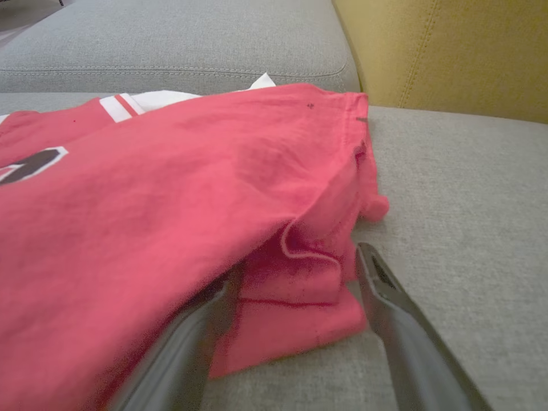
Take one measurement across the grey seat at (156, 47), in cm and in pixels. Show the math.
Real size ≈ 51.4 cm
Endpoints: (5, 47), (348, 47)
Apparent size = 348 - 5 = 343 px
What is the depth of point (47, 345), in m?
0.070
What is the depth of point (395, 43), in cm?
34.5
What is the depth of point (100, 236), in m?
0.086
